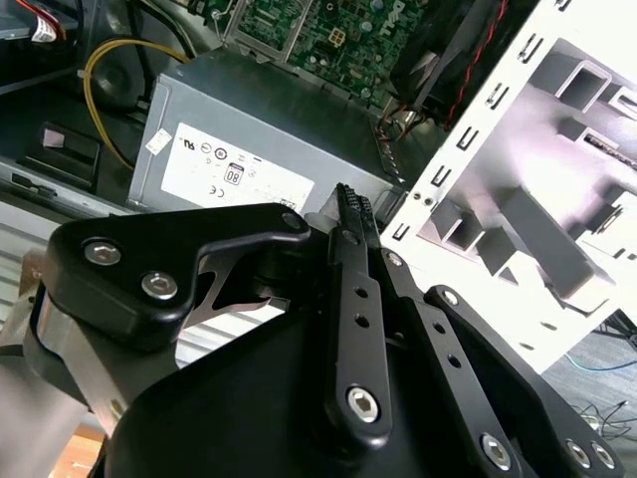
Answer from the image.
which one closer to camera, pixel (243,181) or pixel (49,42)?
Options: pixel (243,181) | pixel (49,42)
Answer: pixel (243,181)
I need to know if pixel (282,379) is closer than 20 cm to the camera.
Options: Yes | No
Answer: Yes
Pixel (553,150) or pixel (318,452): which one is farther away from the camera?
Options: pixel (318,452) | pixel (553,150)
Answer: pixel (553,150)
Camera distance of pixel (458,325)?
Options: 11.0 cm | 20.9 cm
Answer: 11.0 cm
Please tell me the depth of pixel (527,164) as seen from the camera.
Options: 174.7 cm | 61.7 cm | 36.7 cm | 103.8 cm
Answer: 36.7 cm
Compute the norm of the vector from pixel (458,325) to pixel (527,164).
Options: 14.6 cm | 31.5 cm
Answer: 31.5 cm
